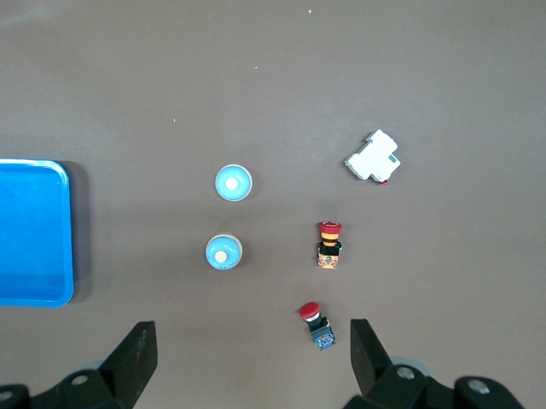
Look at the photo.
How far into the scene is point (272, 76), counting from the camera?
Its depth is about 56.1 centimetres.
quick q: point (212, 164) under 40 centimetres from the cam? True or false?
false
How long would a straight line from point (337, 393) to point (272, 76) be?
Estimated: 59.6 centimetres.
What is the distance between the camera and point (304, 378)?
62.3 centimetres, roughly.
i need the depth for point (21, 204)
59.5 centimetres or so.
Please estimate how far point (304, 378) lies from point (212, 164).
The distance is about 43.7 centimetres.
